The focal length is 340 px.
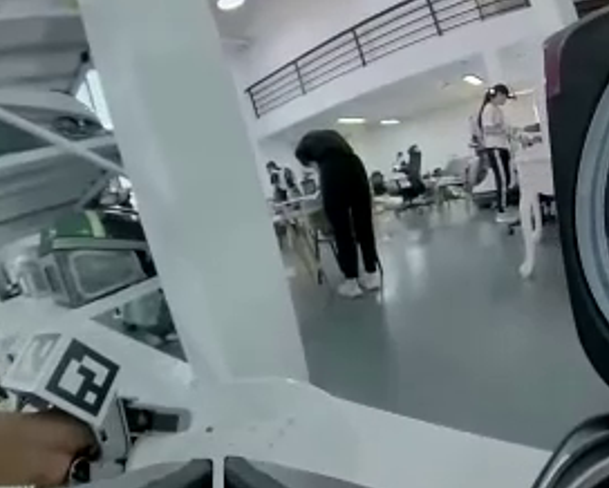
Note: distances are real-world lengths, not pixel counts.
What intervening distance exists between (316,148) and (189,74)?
1.867 meters

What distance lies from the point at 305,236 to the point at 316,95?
170.09 inches

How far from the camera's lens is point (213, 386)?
2.635 feet

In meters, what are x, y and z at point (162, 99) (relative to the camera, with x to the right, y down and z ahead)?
(-0.294, -0.326, 0.678)

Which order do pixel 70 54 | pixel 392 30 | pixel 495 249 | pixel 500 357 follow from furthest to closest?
pixel 392 30 → pixel 495 249 → pixel 500 357 → pixel 70 54

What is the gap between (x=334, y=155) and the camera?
2.490 metres

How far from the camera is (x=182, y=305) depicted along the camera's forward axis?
2.581 ft

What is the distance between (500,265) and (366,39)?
4.874 metres

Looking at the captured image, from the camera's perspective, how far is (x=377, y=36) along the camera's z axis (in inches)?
220.87

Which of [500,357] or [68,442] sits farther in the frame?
[500,357]

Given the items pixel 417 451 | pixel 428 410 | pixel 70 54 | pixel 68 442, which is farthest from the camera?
pixel 428 410

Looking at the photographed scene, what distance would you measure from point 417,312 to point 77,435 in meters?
2.201

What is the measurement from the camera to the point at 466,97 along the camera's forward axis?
521.8 cm

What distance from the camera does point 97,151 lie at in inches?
30.95

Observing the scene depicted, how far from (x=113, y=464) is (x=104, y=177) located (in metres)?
1.231

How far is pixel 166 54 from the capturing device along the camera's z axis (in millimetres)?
690

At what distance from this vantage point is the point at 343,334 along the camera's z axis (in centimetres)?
210.7

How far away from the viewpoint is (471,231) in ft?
11.969

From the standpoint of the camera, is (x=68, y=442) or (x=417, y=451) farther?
(x=417, y=451)

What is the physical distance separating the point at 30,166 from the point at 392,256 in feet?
10.457

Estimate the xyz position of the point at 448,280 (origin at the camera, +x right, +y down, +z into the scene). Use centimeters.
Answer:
(108.8, 25.4, 254.8)

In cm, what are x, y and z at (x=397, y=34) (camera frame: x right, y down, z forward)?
(167.3, -351.8, 550.3)
